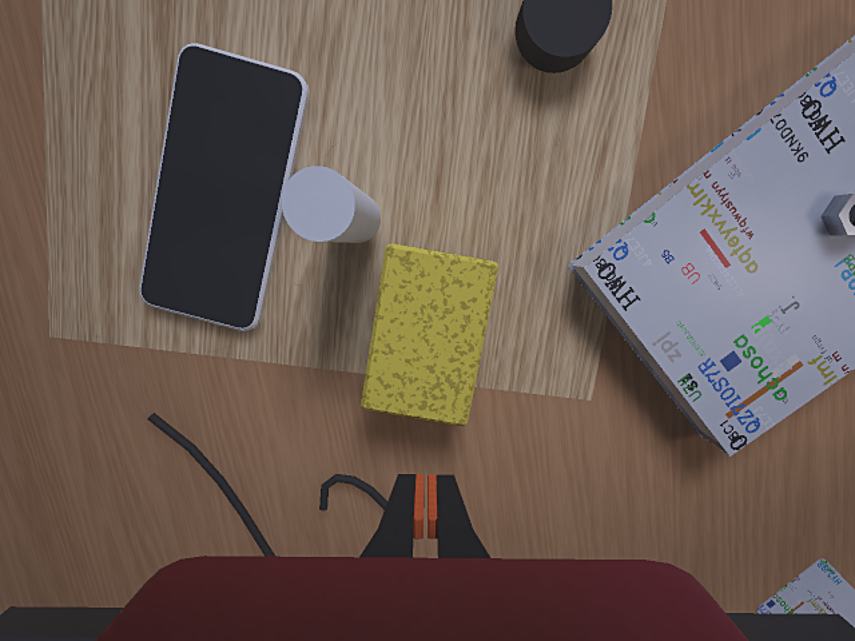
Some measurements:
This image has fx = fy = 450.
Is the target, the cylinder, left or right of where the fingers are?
Left.
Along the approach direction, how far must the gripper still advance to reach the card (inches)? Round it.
6 inches.
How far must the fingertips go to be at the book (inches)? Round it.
8 inches.
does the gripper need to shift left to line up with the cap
No.
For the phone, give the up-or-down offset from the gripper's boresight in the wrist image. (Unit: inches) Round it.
Up by 4 inches.
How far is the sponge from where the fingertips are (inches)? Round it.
4 inches.
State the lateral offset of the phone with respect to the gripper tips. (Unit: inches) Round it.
Left by 4 inches.
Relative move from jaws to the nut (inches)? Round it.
Right by 8 inches, then up by 3 inches, then forward by 4 inches.
